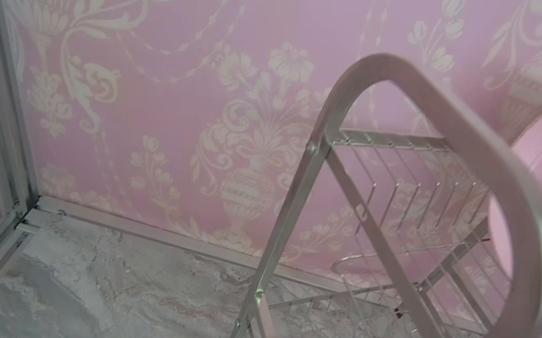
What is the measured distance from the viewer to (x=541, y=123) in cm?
28.6

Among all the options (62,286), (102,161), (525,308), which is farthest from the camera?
(102,161)

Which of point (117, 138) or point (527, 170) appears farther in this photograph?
point (117, 138)

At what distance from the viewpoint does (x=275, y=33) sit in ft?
1.312

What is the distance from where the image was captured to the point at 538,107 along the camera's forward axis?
0.400 metres

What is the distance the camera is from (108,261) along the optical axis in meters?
0.501

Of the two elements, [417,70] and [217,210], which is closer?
[417,70]

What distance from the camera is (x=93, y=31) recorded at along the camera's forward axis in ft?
1.402

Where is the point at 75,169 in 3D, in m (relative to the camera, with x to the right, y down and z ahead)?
(-0.289, 0.005, 0.545)

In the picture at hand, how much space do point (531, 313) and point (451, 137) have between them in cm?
7.1

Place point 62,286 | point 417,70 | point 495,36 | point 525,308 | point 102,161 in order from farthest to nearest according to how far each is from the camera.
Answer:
point 102,161 → point 62,286 → point 495,36 → point 417,70 → point 525,308

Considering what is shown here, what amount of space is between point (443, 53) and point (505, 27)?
0.060 m

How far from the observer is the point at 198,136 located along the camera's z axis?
1.589 feet

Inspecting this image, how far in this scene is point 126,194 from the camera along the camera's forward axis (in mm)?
558

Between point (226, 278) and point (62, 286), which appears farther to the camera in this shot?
point (226, 278)

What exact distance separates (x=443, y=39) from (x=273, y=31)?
18.2 cm

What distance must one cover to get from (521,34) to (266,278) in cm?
35.3

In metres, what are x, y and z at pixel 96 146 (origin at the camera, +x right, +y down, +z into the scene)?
(-0.243, -0.025, 0.515)

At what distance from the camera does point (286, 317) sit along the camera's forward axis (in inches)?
20.27

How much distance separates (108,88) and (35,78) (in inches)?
3.57

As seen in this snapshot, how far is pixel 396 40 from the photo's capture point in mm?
385

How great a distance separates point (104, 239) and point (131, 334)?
0.150 m

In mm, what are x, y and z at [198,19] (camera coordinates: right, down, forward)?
(-77, -146, 405)
